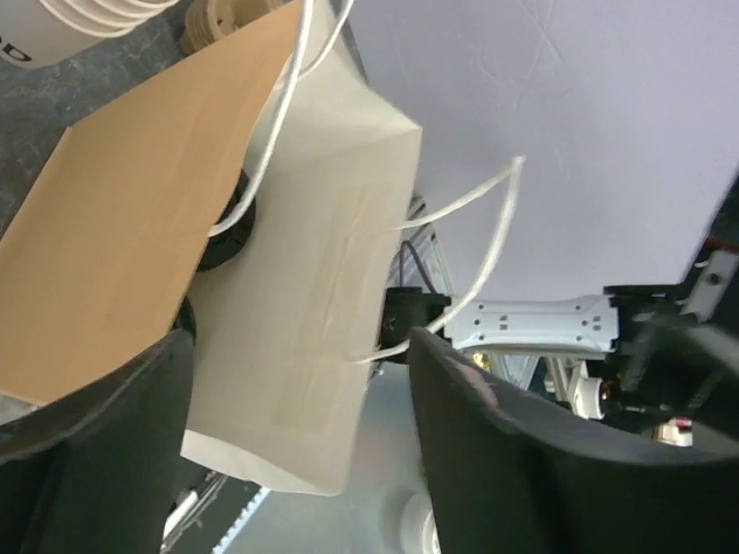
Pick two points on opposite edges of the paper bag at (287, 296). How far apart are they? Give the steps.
Real size ~ 21.1 cm
Edge pixels: (245, 479), (345, 48)
Size in pixels = sqrt((345 - 245)**2 + (479 - 48)**2) = 442 px
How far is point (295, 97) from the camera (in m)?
0.29
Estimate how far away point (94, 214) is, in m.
0.27
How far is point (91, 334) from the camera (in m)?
0.20
